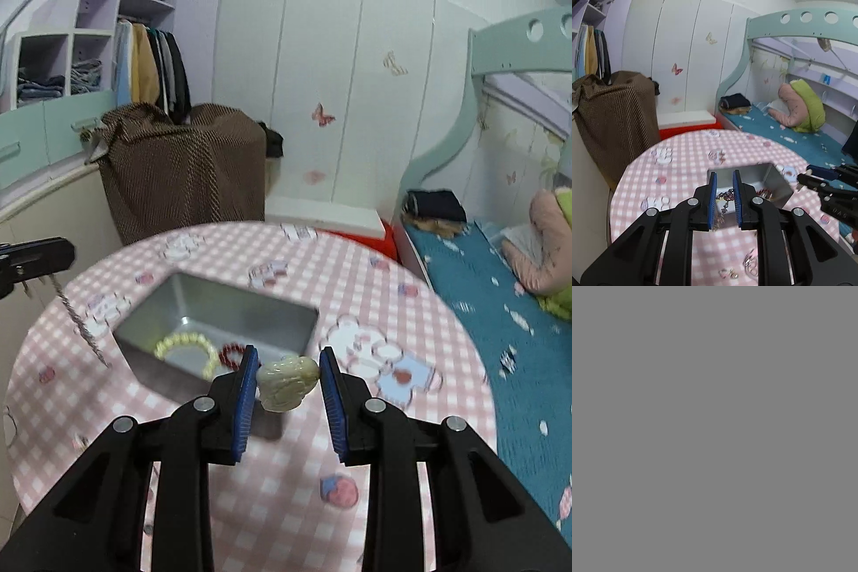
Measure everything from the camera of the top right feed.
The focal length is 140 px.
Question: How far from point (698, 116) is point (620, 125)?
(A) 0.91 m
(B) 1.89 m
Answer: A

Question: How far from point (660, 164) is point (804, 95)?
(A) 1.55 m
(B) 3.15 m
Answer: A

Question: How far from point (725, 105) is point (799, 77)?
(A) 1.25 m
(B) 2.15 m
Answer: A

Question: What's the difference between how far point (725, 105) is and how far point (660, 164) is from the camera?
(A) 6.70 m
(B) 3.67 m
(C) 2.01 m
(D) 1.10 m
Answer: D

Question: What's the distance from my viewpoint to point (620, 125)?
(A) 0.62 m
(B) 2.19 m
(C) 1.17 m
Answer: A

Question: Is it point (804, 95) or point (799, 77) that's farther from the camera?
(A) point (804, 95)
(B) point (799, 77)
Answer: B

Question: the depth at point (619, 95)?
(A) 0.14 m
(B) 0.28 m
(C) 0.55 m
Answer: C

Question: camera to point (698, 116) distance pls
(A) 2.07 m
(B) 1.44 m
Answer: B

